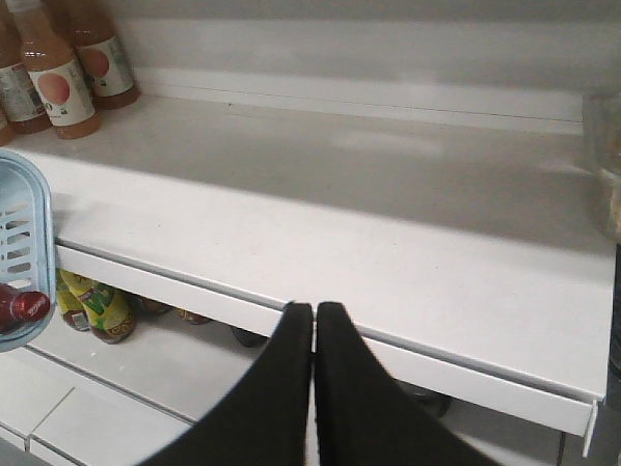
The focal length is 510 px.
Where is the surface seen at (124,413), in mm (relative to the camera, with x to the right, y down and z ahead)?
(-276, 268, 775)

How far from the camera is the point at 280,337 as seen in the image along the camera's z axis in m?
0.097

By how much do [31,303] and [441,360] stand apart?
0.344m

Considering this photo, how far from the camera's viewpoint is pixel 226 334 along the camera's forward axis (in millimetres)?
819

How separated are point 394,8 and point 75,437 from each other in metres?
0.762

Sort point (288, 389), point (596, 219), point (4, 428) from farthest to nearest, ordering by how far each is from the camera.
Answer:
1. point (4, 428)
2. point (596, 219)
3. point (288, 389)

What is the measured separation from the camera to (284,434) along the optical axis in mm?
67

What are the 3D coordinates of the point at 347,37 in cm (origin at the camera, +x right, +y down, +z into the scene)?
(4.7, -24.8, 63.8)

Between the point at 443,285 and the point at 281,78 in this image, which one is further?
the point at 281,78

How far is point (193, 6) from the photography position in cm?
73.3

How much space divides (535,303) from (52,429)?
2.535ft

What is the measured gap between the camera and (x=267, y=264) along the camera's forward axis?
1.545 feet

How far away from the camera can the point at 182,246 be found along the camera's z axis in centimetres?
51.2

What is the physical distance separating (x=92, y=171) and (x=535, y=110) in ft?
1.818

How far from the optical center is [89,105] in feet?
2.429

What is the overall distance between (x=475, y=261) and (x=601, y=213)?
4.26 inches

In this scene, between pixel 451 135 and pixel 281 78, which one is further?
pixel 281 78

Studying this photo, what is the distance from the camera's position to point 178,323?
2.801ft

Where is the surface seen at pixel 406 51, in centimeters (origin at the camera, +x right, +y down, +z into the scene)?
(11.6, -22.0, 60.8)

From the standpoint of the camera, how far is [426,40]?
58.8 centimetres

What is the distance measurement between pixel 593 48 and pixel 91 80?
2.260 ft

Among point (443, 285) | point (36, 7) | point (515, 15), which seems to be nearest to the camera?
point (443, 285)

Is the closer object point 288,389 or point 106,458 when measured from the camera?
point 288,389
